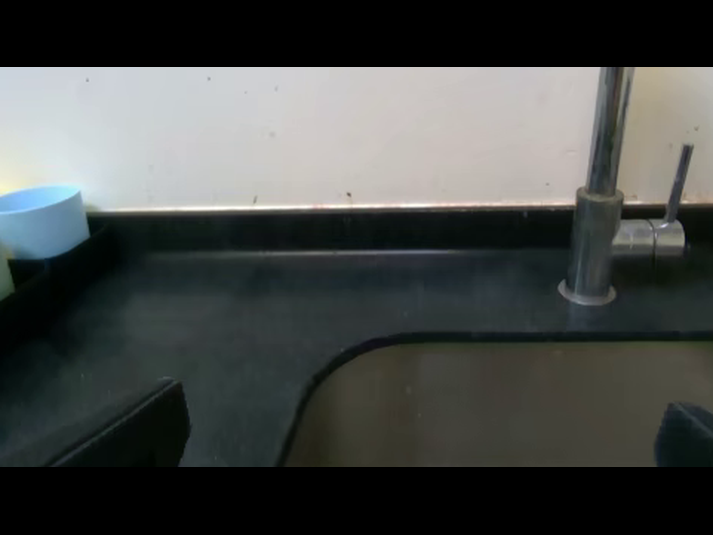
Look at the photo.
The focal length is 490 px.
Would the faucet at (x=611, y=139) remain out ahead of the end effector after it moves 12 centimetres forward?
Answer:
Yes
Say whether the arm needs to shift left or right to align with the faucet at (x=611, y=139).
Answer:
Right
